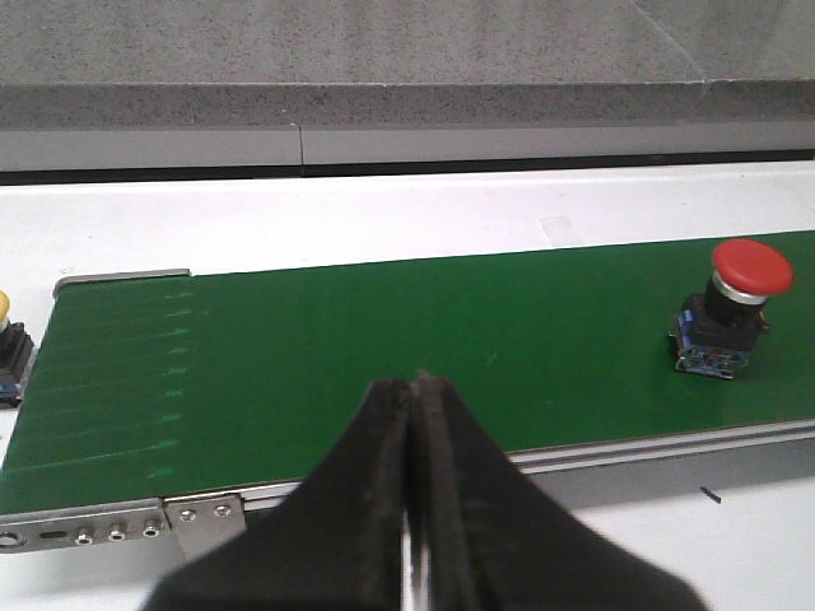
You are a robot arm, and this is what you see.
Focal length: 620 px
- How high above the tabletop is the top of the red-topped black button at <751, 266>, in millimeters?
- Its top is 133 millimeters up.
